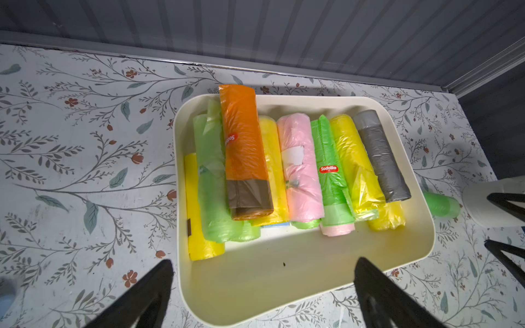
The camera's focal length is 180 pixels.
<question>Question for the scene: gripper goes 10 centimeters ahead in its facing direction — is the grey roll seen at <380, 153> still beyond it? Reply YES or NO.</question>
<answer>YES</answer>
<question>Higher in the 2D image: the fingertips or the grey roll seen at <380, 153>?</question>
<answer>the grey roll seen at <380, 153></answer>
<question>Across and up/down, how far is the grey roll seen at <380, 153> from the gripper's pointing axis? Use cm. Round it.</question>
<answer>18 centimeters right / 3 centimeters down</answer>
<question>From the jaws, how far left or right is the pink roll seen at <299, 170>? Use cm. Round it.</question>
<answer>5 centimeters right</answer>
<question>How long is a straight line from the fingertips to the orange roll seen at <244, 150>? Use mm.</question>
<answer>around 118 millimeters</answer>
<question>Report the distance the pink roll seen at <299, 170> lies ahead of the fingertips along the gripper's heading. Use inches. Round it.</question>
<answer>around 5 inches</answer>
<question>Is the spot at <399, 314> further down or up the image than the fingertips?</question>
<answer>down</answer>
